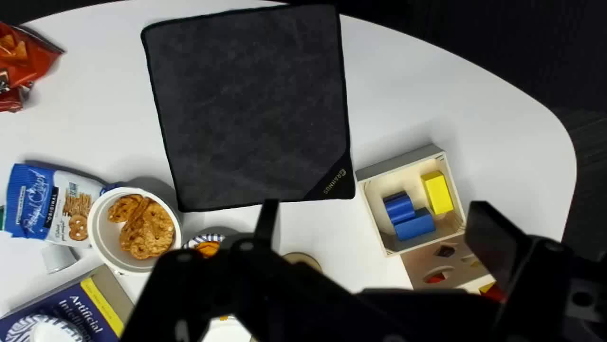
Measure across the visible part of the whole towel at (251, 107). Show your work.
Actual size ≈ 31.0 cm
Opposite edges: (158, 116), (346, 99)
Size in pixels = sqrt((346 - 158)^2 + (116 - 99)^2) = 189 px
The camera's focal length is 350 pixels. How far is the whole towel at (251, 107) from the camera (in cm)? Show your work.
Distance = focal length * actual size / size in pixels = 350 * 31.0 / 189 = 57.4 cm
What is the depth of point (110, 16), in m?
0.543
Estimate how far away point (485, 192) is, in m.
0.570
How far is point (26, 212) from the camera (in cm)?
58.1
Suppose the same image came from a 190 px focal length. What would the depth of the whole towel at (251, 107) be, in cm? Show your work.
Distance = focal length * actual size / size in pixels = 190 * 31.0 / 189 = 31.2 cm
